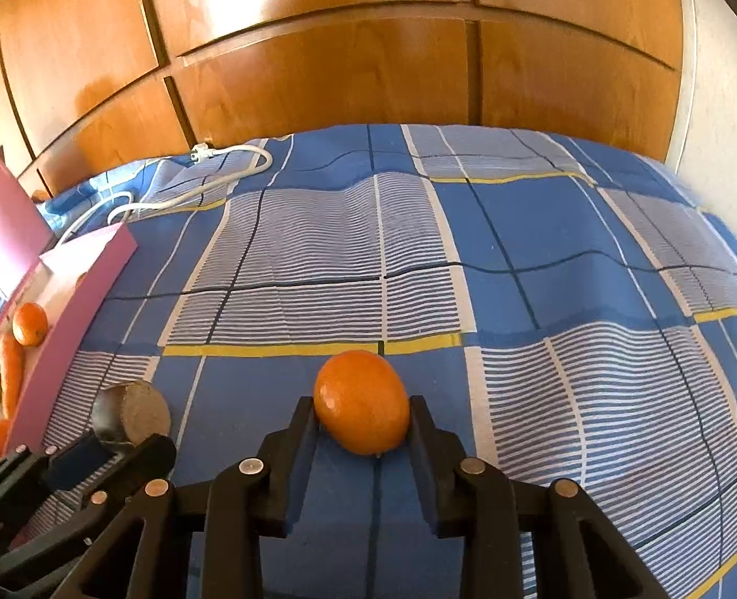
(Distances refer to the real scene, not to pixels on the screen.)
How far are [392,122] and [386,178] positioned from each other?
185mm

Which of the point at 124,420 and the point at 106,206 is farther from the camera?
the point at 106,206

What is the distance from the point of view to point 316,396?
10.8 centimetres

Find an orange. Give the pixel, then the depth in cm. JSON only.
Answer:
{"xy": [360, 408], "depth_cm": 9.7}

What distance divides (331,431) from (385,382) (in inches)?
0.99

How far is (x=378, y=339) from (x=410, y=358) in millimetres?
18

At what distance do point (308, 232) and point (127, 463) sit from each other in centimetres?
17.4

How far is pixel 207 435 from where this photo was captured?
4.71 inches

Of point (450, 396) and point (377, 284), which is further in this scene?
point (377, 284)

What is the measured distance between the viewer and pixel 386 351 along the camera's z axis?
14.2cm

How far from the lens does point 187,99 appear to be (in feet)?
1.055

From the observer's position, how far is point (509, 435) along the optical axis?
10.6 cm

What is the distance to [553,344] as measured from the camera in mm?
129

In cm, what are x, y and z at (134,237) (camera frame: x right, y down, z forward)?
(-23.0, -6.5, 25.1)

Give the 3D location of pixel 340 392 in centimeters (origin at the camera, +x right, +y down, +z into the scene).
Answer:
(-0.9, 3.0, 10.1)

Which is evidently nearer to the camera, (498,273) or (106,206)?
(498,273)

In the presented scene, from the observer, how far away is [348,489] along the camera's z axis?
10.1 centimetres

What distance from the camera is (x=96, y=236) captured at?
23.2 centimetres

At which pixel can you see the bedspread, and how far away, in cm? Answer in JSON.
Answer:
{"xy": [524, 248], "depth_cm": 17.9}
